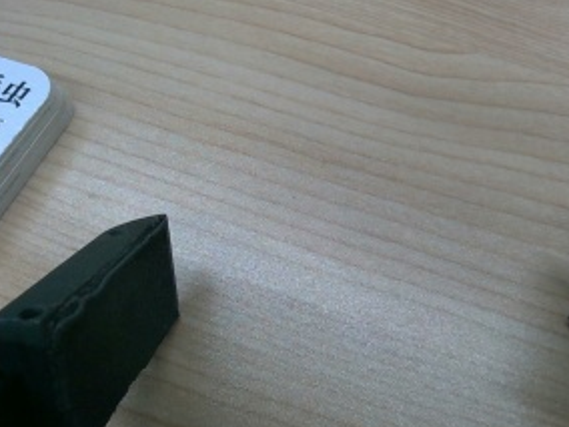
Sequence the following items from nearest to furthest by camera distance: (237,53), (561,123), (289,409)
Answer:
(289,409)
(561,123)
(237,53)

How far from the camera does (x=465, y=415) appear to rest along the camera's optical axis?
0.280 feet

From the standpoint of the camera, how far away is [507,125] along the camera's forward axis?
114mm

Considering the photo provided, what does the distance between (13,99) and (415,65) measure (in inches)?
4.32

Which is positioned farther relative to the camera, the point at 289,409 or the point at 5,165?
the point at 5,165

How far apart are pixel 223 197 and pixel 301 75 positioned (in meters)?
0.04

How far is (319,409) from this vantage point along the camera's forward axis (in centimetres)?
8.9

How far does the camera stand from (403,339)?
0.306ft

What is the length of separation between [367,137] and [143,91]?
0.07 meters

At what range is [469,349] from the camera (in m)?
0.09

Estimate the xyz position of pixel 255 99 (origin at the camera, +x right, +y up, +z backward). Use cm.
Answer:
(-0.8, 3.3, -12.6)

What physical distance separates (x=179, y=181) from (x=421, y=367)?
75 millimetres

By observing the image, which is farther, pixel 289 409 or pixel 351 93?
pixel 351 93

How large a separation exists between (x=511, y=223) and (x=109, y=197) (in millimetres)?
102

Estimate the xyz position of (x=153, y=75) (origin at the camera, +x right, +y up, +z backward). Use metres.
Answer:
(-0.039, 0.041, -0.134)

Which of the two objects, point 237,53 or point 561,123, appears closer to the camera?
point 561,123

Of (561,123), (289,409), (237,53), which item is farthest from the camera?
(237,53)

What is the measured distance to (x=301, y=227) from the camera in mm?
107

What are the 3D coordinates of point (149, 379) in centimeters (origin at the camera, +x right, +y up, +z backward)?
(-2.8, -3.5, -9.6)

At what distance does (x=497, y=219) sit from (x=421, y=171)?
2.3 centimetres

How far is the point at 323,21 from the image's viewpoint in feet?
0.45

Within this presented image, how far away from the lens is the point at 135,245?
77mm

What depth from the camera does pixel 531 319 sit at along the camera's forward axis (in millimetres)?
91
